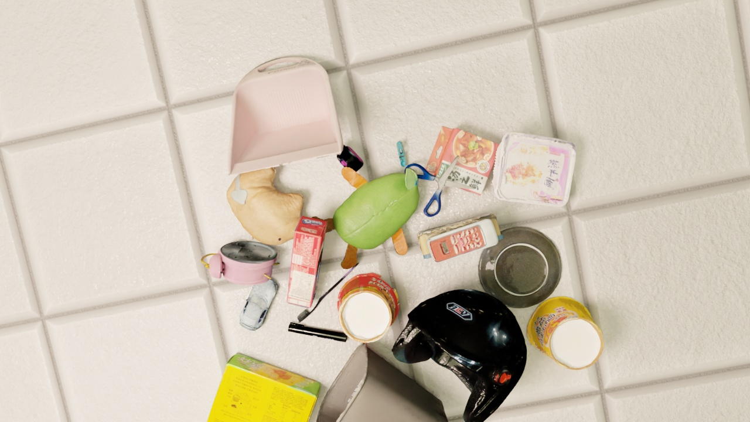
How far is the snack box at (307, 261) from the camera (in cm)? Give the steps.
Edge pixels: (312, 217), (297, 305)
Real span ≈ 18.5 cm
Apparent span = √((312 − 297)² + (305 − 217)²) = 89 px
Focal length ≈ 540 px
Distance = focal length × real span / apparent span = 540 × 18.5 / 89 = 112.2 cm
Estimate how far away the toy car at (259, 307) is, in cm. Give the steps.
Edge pixels: (271, 278), (249, 330)
Real span ≈ 12.3 cm
Apparent span = √((271 − 249)² + (330 − 278)²) = 56 px
Distance = focal length × real span / apparent span = 540 × 12.3 / 56 = 118.6 cm
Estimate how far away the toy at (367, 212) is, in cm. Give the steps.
Edge pixels: (347, 166), (347, 269)
Real span ≈ 21.4 cm
Apparent span = 269 − 166 = 103 px
Distance = focal length × real span / apparent span = 540 × 21.4 / 103 = 112.2 cm
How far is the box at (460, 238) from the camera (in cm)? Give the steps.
Edge pixels: (420, 248), (499, 228)
Real span ≈ 17.0 cm
Apparent span = √((499 − 420)² + (248 − 228)²) = 81 px
Distance = focal length × real span / apparent span = 540 × 17.0 / 81 = 113.3 cm
